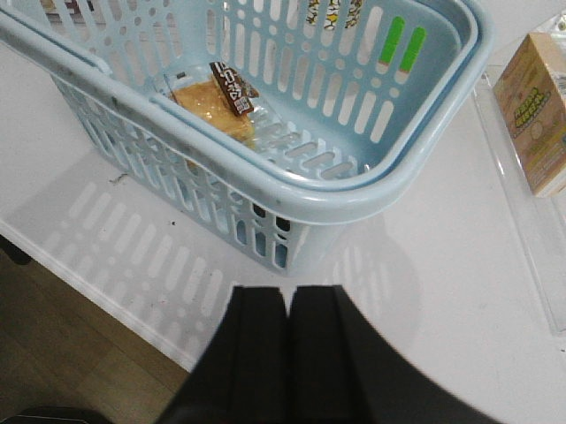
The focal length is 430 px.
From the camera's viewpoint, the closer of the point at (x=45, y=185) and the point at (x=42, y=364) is the point at (x=45, y=185).
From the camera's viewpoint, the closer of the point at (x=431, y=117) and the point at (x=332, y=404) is the point at (x=332, y=404).
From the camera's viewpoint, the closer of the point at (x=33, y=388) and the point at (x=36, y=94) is the point at (x=36, y=94).
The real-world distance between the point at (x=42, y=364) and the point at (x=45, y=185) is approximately 86.6 centimeters.
